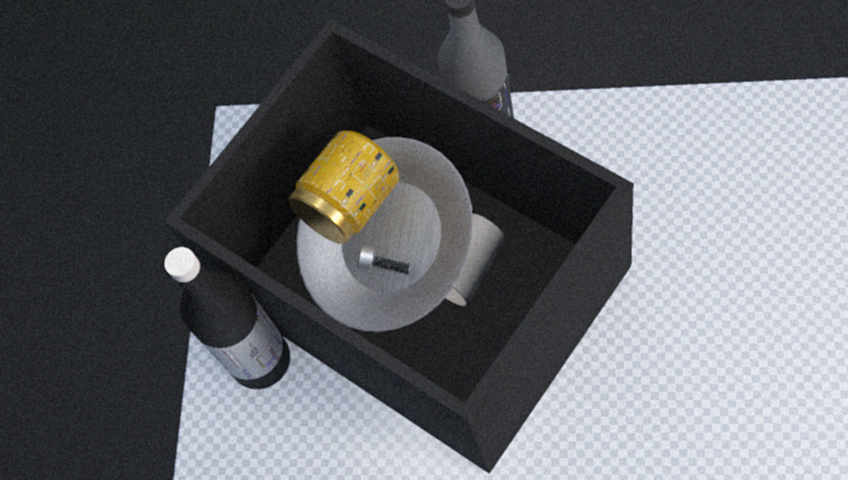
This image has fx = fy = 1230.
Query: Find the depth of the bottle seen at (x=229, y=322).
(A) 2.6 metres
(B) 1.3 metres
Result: (B)
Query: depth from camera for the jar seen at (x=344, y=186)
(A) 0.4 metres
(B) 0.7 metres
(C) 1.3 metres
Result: (C)
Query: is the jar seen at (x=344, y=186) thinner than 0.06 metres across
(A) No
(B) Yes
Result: (A)
